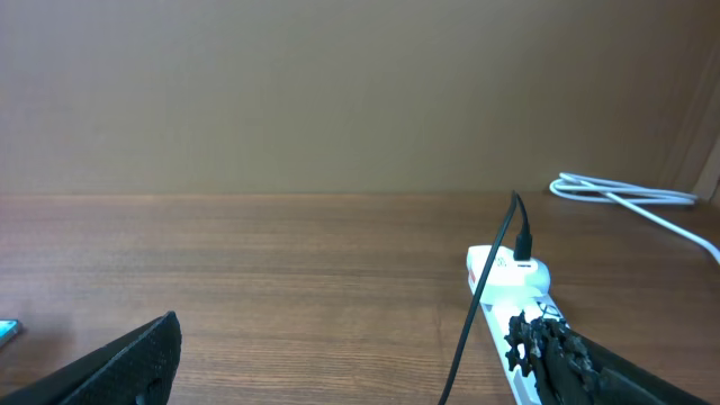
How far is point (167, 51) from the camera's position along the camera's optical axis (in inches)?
21.51

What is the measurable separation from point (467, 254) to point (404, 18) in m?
0.343

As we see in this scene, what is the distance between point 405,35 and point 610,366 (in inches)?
21.21

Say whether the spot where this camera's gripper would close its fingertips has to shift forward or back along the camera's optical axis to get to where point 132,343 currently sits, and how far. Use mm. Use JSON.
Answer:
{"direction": "back", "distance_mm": 19}

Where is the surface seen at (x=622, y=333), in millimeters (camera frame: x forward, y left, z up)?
(336, -248, -123)

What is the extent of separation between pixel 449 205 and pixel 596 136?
0.266 m

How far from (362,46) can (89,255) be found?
470mm

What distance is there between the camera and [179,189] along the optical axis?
0.647 meters

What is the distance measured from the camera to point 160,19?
528mm

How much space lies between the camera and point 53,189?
0.652m

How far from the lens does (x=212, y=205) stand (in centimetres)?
60.4

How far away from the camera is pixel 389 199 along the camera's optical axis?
0.613 metres

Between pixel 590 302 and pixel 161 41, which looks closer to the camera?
pixel 590 302

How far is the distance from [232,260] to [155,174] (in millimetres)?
293

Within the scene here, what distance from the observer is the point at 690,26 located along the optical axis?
0.517 metres

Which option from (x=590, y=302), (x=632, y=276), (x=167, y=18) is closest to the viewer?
(x=590, y=302)

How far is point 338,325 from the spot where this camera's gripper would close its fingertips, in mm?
271

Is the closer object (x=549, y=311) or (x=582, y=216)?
(x=549, y=311)

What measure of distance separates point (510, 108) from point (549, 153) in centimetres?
10.7

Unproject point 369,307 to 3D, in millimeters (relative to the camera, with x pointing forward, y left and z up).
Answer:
(374, -13, -109)

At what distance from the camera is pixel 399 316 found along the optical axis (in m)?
0.361

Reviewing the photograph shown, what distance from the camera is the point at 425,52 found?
540 mm

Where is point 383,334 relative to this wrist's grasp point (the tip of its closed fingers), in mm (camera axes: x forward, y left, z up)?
(245, -25, -89)

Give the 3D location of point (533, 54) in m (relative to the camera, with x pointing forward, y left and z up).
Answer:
(0.538, -0.263, 0.218)

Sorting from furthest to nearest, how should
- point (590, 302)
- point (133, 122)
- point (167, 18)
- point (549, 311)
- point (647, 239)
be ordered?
point (133, 122), point (167, 18), point (647, 239), point (590, 302), point (549, 311)

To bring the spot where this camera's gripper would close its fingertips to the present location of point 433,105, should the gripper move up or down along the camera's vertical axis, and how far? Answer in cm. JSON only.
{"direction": "up", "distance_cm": 18.7}

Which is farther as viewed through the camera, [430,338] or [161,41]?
[161,41]
